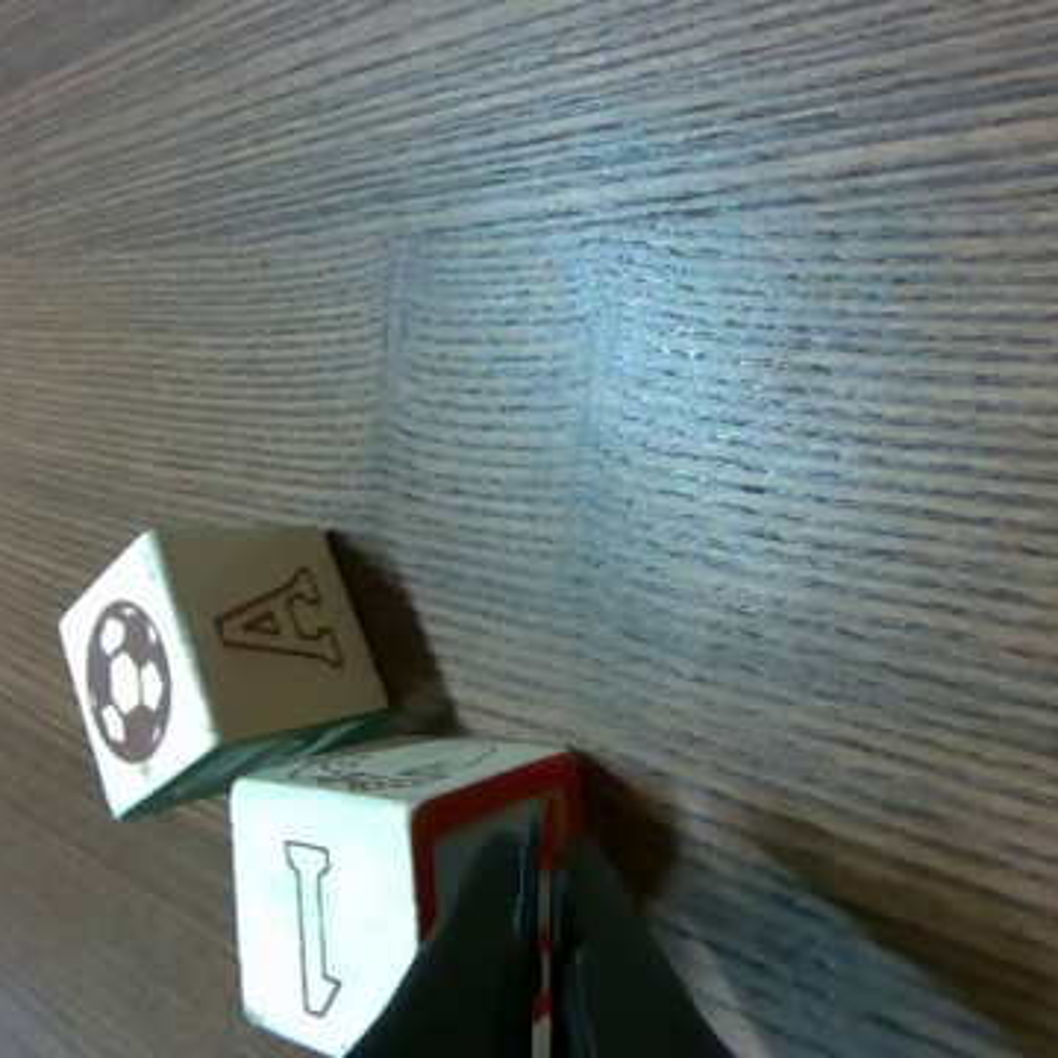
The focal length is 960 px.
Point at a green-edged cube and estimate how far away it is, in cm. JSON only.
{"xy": [216, 662], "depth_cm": 12.1}
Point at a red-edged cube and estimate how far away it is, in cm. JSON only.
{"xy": [383, 880], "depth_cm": 9.7}
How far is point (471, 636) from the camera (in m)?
0.13
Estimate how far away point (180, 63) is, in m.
0.17
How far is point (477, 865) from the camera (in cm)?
8.2
